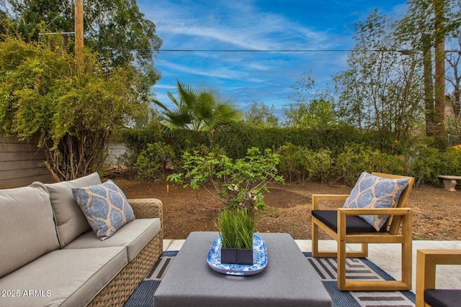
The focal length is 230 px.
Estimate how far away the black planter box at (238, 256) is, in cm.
128.2
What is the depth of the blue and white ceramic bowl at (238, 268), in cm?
127.9
